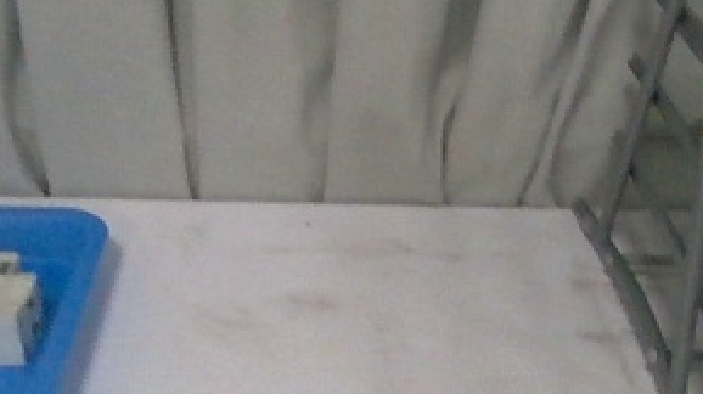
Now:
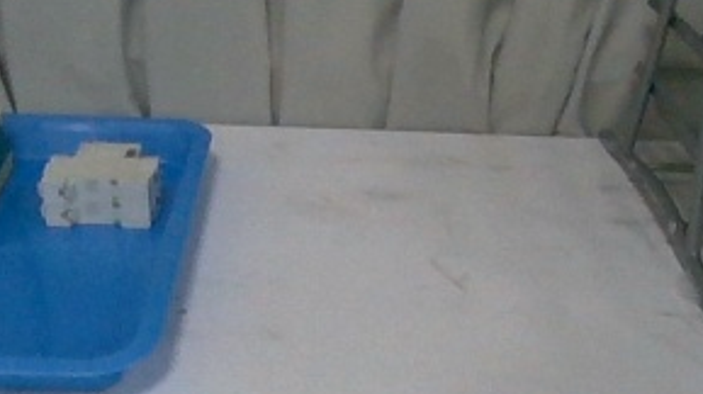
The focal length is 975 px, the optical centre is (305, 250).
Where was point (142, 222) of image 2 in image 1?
[14, 359]
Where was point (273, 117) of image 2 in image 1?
[192, 192]
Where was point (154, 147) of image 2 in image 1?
[38, 250]
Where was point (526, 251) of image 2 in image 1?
[477, 387]
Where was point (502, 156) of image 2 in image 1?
[458, 239]
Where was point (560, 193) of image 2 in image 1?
[523, 294]
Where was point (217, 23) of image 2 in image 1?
[115, 91]
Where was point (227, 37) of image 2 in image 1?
[128, 106]
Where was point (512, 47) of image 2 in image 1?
[467, 114]
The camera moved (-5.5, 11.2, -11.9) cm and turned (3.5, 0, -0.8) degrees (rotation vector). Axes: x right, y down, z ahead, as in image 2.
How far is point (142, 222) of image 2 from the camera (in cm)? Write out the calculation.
Match in image 1: (14, 359)
Lens distortion: small
Corrected for the turn = (14, 359) rotated by (-3.5, 0, 0.8) degrees = (10, 416)
Shift in y = 416 − 222 = 194 px
Pixels from centre = 416 − 250 = 166 px
Depth = (focal length × move down − pixels from centre × move ahead) / shift = (975 × 11.2 − 166 × (-11.9)) / 194 = (10920 − (-1975.4)) / 194 = 12895.4 / 194 = 66.5 cm
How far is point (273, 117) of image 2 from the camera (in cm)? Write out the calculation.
Match in image 1: (192, 192)
Lens distortion: small
Corrected for the turn = (192, 192) rotated by (-3.5, 0, 0.8) degrees = (193, 250)
Shift in y = 250 − 117 = 133 px
Pixels from centre = 250 − 250 = 0 px
Depth = (focal length × move down − pixels from centre × move ahead) / shift = (975 × 11.2 − 0 × (-11.9)) / 133 = (10920 − 0) / 133 = 10920 / 133 = 82.1 cm
